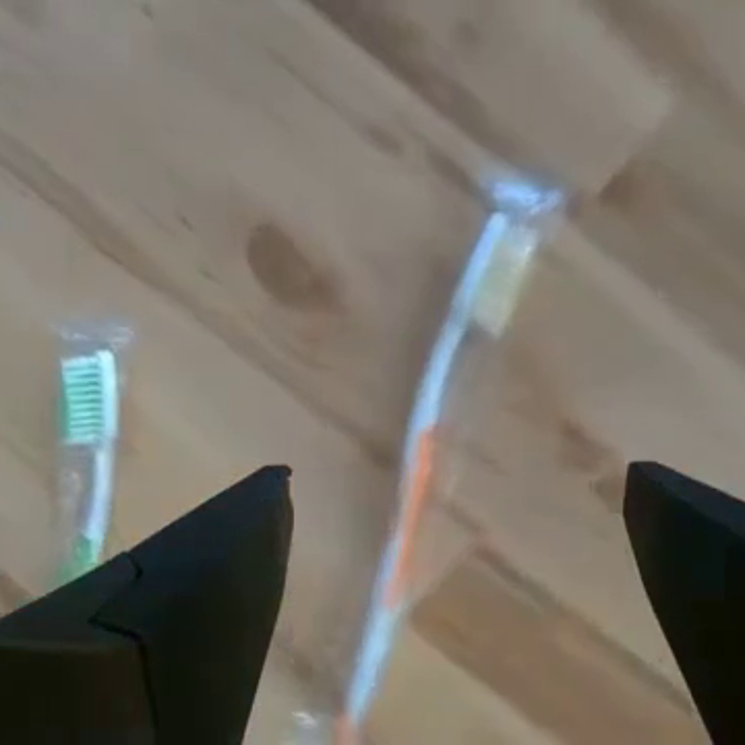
1. Please estimate how far the green toothbrush at (83,445) lies ahead of the gripper tips along its pointing axis. (in m)
0.105
2. how far in front of the tool tip is the wrapped orange toothbrush at (427,445), along the approach
(in m)
0.093
3. Is the gripper lined up with the wrapped orange toothbrush at (427,445) to within 0.02 m?
No
4. how much to nudge the hand left or right for the green toothbrush at (83,445)
(in m)
0.119 left
